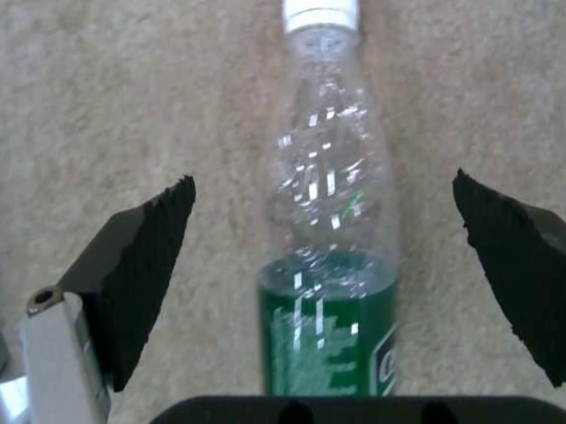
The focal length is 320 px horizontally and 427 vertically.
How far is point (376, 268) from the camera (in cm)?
12.6
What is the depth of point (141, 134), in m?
0.182
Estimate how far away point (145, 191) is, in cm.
18.6
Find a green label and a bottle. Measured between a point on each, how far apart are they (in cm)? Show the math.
Green label: at (326, 347), depth ~ 11.7 cm
Bottle: at (329, 279), depth ~ 12.2 cm
Gap across the image ~ 1.8 cm
Depth gap = 12.2 - 11.7 = 0.5 cm
Straight-line distance = sqrt(gap across the image**2 + depth gap**2) = sqrt(1.8**2 + 0.5**2) = 1.9 cm
